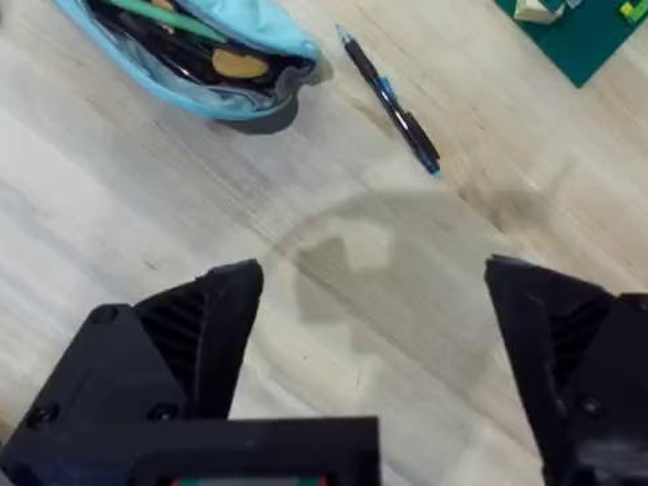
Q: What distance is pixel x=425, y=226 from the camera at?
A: approx. 0.418 meters
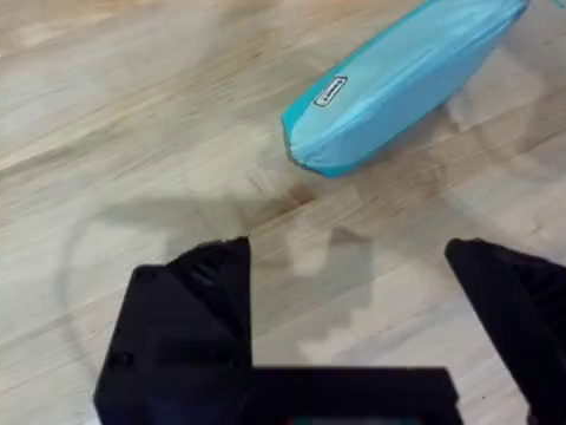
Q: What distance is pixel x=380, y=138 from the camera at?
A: approx. 0.367 meters
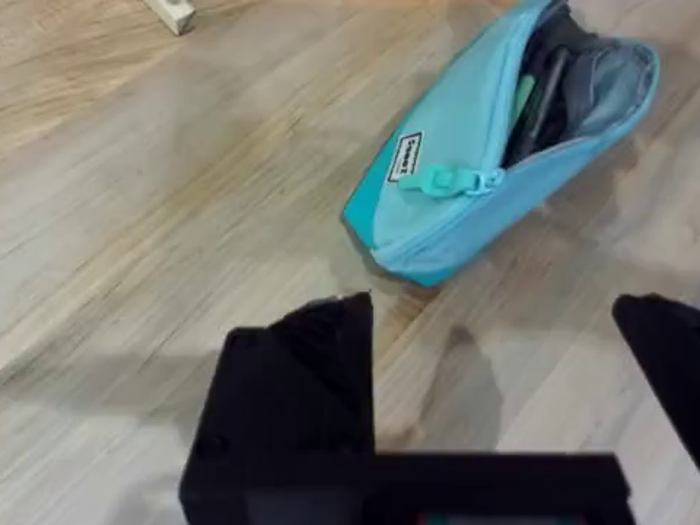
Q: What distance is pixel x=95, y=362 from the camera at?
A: approx. 0.286 meters
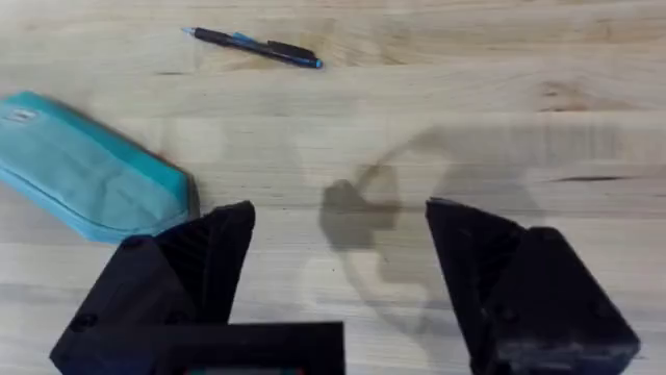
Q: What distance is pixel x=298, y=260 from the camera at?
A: approx. 0.370 meters
